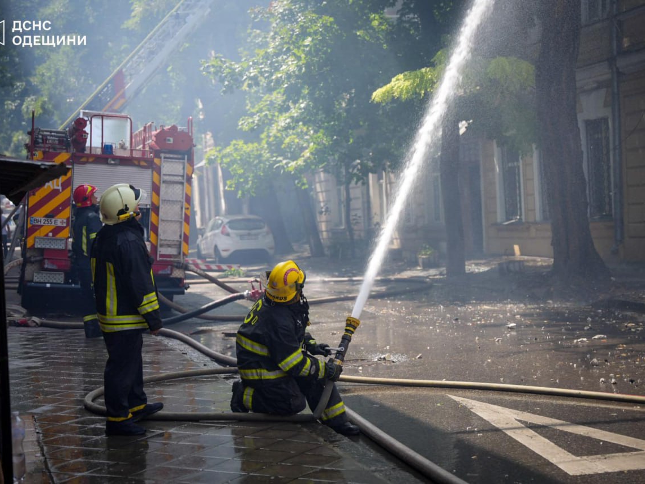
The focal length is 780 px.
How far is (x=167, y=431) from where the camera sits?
5129 millimetres

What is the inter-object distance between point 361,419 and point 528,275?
1003 cm

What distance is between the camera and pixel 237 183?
26.9 m

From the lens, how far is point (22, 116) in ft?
105

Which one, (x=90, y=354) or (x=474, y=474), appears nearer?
(x=474, y=474)

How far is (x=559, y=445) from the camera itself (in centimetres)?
474

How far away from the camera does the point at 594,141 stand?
54.3ft

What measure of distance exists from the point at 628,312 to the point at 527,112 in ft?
14.5

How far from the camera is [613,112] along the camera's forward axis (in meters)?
15.5

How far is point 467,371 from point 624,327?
3219 mm

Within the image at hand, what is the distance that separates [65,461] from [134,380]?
86cm

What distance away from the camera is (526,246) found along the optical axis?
61.6ft

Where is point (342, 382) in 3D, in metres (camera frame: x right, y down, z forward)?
(0.17, 1.23, 6.82)

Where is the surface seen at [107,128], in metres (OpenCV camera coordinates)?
(-3.70, -1.95, 13.40)

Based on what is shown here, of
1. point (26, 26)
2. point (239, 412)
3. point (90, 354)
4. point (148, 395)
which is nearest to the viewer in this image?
point (239, 412)

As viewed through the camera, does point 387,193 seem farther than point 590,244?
Yes

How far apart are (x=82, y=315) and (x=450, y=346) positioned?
6.51 m

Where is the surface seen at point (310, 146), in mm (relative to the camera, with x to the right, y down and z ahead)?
(-319, -2505, 20513)

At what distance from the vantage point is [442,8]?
49.9ft

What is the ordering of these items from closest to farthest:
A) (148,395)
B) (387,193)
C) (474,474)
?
(474,474)
(148,395)
(387,193)

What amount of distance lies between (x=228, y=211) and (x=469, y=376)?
93.0 feet

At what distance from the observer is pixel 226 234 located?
2464 centimetres

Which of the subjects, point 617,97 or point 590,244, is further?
point 617,97
